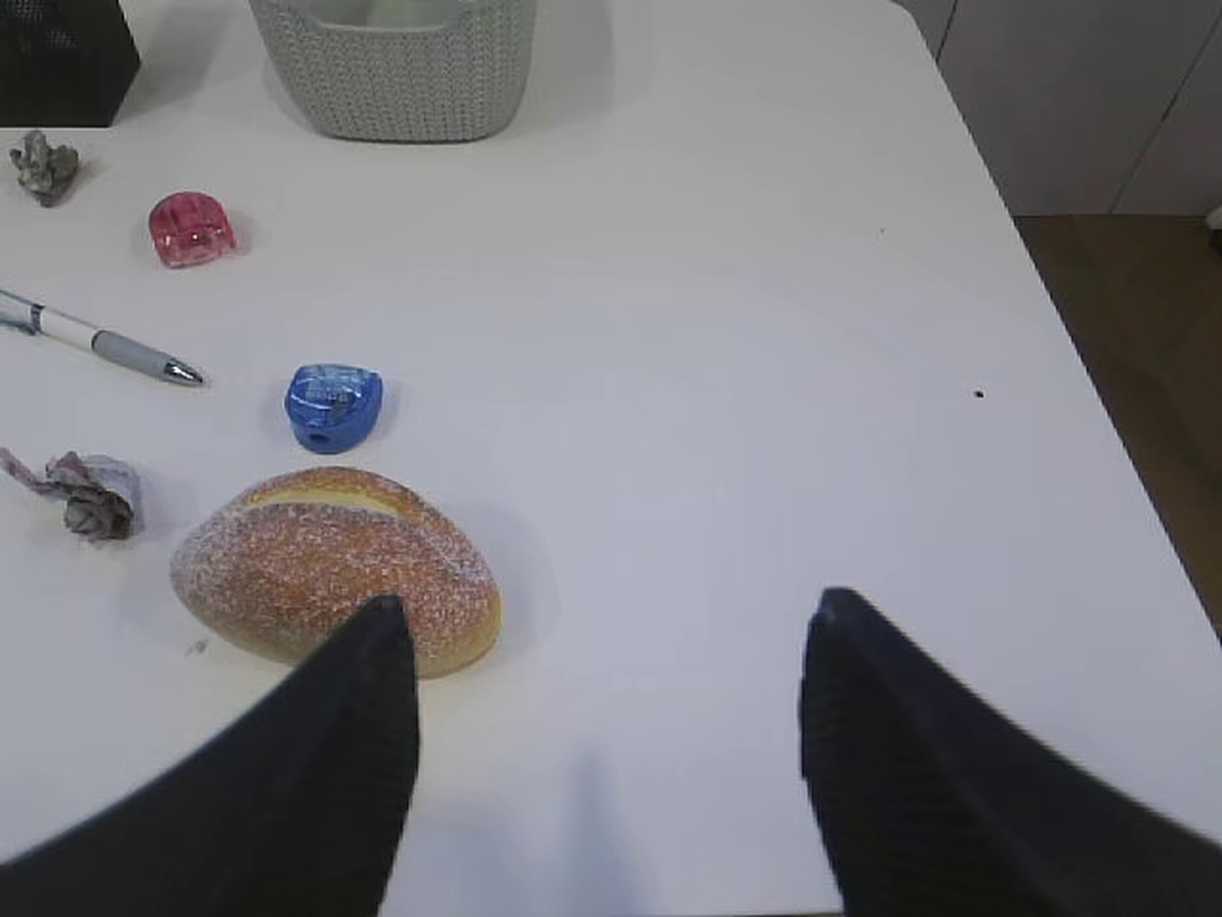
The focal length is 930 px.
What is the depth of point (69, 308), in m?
0.451
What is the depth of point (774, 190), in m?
0.530
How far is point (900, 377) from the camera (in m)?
0.444
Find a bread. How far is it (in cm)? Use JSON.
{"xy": [316, 543], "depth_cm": 30.8}
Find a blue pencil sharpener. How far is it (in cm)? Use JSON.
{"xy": [333, 402], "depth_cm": 40.0}
